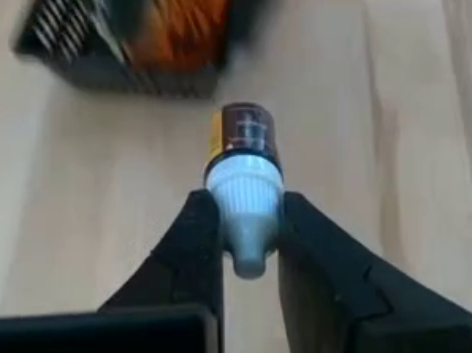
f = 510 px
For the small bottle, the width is 1.5 cm.
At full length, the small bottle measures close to 4.0 cm.
